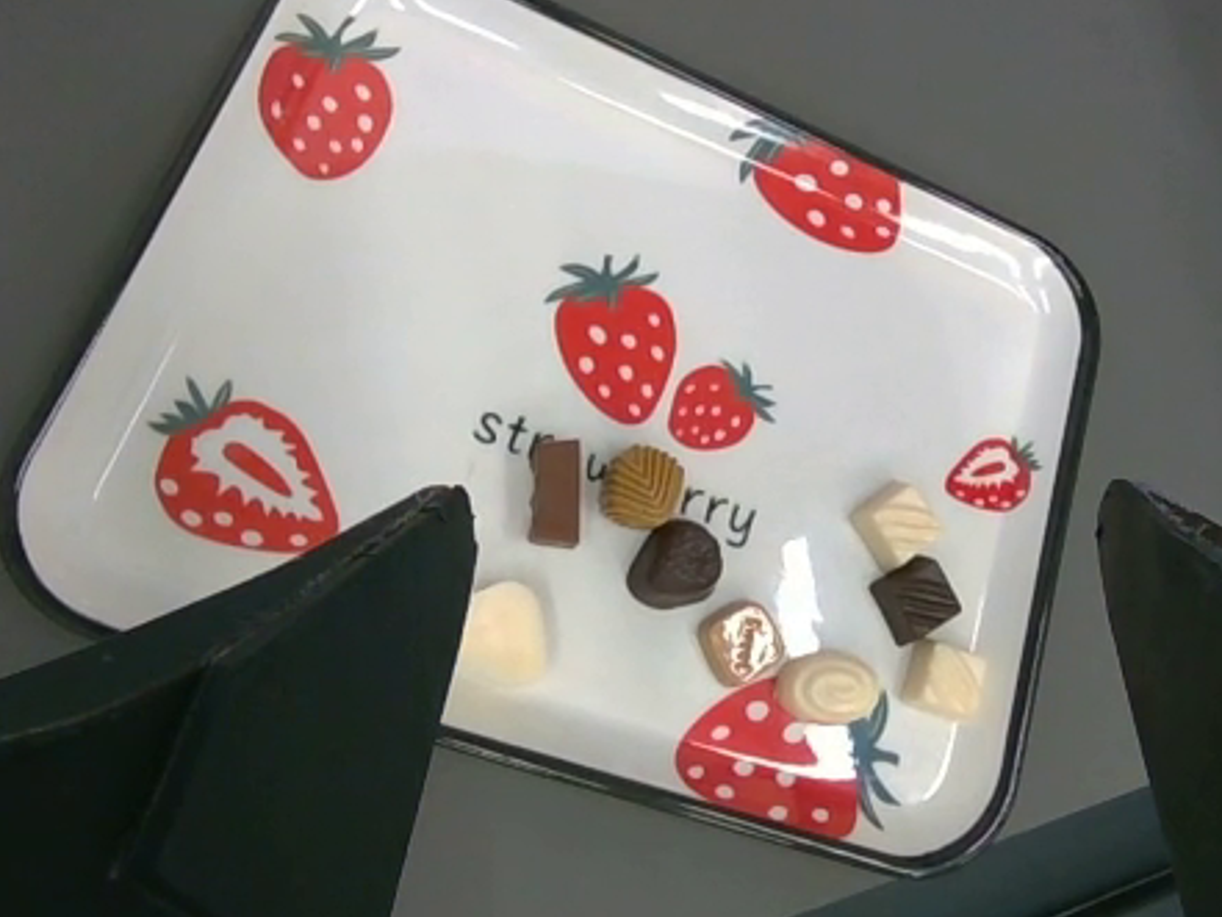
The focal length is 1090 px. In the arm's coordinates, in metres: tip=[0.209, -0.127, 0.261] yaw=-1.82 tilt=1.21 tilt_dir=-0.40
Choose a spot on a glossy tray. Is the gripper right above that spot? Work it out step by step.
Glossy tray: pixel (430, 259)
Going straight down, the gripper lands at: (536, 627)
Gap right in the image ≈ -0.044 m
Gap up in the image ≈ 0.129 m
Image right, in the arm's axes = (cos(yaw), sin(yaw)) = (cos(-1.82), sin(-1.82)) = (-0.247, -0.969)
Image up, in the arm's axes = (-sin(yaw), cos(yaw)) = (0.969, -0.247)
Move = gap right × image right + gap up × image up = -0.044 × (-0.247, -0.969) + 0.129 × (0.969, -0.247) = (0.136, 0.011) m
Goal = tip + move = (0.209, -0.127) + (0.136, 0.011) = (0.345, -0.116) m
Distance to move = √(0.136² + 0.011²) = 0.136 m
Lined up (within 0.02 m)? 0.136 ≥ 0.02, so no
